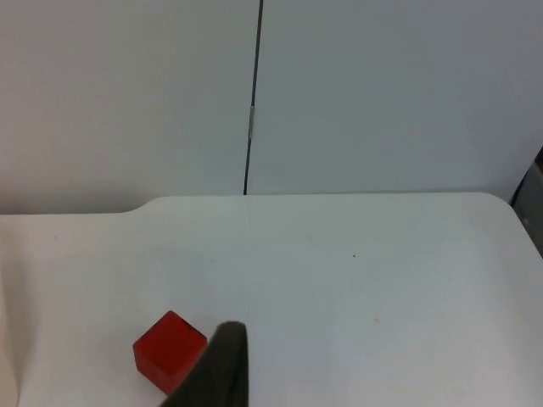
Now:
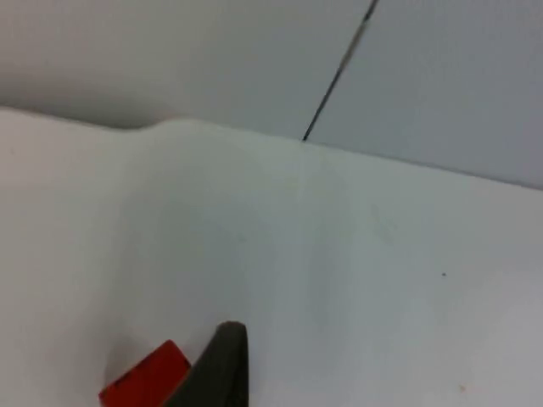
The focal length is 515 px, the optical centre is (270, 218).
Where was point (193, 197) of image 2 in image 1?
[175, 242]
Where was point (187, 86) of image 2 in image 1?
[158, 176]
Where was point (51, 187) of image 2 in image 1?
[83, 255]
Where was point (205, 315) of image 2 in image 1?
[195, 307]
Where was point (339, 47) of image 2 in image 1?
[241, 128]
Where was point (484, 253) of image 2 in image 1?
[382, 238]
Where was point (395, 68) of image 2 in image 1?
[279, 132]
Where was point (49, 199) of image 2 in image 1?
[83, 262]
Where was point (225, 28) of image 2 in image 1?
[170, 133]
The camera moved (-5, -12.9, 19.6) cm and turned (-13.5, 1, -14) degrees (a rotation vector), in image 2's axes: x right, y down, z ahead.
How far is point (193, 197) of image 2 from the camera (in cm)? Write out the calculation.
In image 1: (175, 242)
Lens distortion: small
Without the rotation = (175, 242) rotated by (13.5, -1, 14) degrees = (175, 95)
Parallax in y = 95 − 197 = -102 px
Pixels from centre = 95 − 218 = -123 px
Depth = (focal length × move down − pixels from centre × move ahead) ÷ parallax = (515 × (-12.9) − (-123) × 19.6) ÷ (-102) = (-6643.5 − (-2410.8)) ÷ (-102) = -4232.7 ÷ (-102) = 41.5 cm
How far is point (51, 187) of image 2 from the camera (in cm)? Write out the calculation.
In image 1: (83, 255)
Lens distortion: small
Without the rotation = (83, 255) rotated by (13.5, -1, 14) degrees = (80, 85)
Parallax in y = 85 − 187 = -102 px
Pixels from centre = 85 − 218 = -133 px
Depth = (focal length × move down − pixels from centre × move ahead) ÷ parallax = (515 × (-12.9) − (-133) × 19.6) ÷ (-102) = (-6643.5 − (-2606.8)) ÷ (-102) = -4036.7 ÷ (-102) = 39.6 cm
